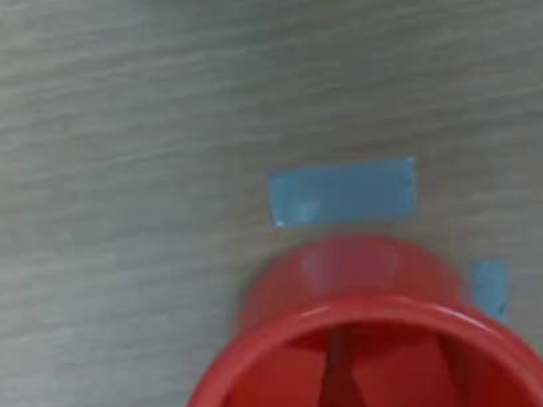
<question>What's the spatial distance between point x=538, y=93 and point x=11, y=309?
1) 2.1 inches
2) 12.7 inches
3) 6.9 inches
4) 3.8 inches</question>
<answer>3</answer>
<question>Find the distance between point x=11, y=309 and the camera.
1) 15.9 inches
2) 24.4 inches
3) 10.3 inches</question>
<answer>3</answer>
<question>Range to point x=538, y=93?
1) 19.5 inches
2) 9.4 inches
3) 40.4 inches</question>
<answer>2</answer>
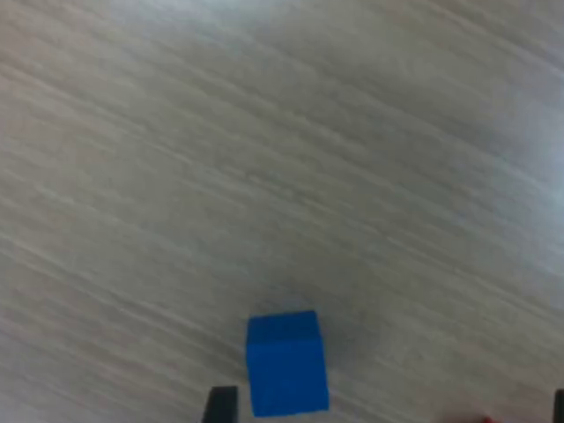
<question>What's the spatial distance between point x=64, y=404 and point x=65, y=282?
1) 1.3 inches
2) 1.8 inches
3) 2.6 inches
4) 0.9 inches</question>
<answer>2</answer>
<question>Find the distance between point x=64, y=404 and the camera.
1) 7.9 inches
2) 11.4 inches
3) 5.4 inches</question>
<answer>1</answer>
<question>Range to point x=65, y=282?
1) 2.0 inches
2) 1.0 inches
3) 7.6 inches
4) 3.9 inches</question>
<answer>3</answer>
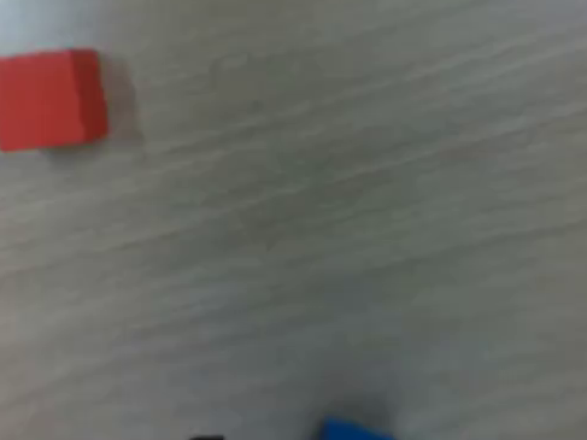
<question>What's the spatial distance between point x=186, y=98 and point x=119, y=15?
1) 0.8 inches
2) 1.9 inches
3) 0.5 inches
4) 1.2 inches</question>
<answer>4</answer>
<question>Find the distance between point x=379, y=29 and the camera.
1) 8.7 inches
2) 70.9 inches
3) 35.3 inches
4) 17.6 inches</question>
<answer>1</answer>
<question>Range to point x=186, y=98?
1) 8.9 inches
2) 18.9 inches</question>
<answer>1</answer>
